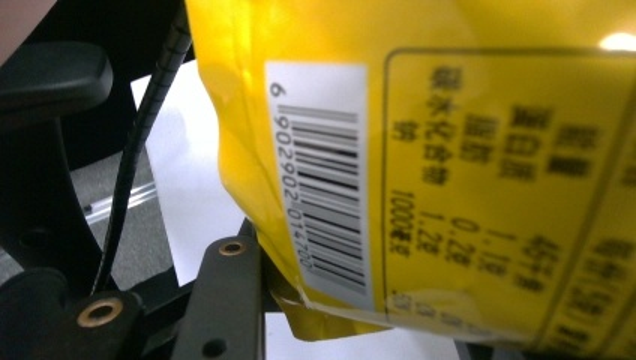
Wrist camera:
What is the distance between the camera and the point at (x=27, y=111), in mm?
Approximately 205 mm.
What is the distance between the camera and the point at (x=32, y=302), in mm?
Approximately 213 mm.
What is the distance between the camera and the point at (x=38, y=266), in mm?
Approximately 298 mm.
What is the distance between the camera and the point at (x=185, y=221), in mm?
Approximately 218 mm.
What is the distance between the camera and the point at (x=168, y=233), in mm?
Approximately 212 mm.
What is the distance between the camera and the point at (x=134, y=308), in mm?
Approximately 64 mm.
